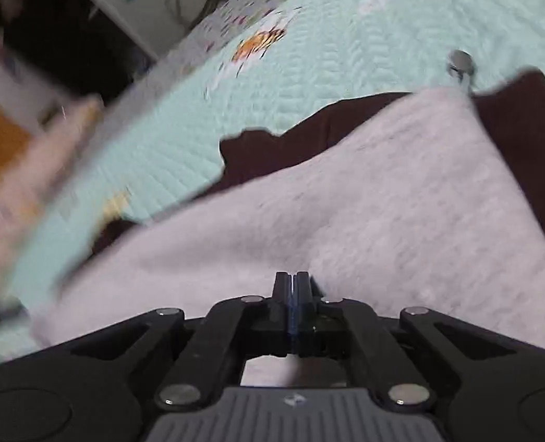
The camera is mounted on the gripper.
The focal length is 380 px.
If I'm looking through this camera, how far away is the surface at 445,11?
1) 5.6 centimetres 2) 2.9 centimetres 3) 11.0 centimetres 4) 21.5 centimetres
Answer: 4)
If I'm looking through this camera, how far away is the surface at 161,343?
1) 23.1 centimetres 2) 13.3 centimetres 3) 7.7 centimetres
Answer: 3)
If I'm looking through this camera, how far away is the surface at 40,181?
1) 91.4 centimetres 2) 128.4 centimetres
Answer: 2)
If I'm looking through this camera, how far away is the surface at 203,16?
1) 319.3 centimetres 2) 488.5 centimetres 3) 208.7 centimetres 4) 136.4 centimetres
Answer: 3)
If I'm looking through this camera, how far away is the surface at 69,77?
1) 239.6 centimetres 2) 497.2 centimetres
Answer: 1)
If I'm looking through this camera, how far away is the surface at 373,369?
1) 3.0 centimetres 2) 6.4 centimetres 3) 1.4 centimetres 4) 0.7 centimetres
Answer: 2)
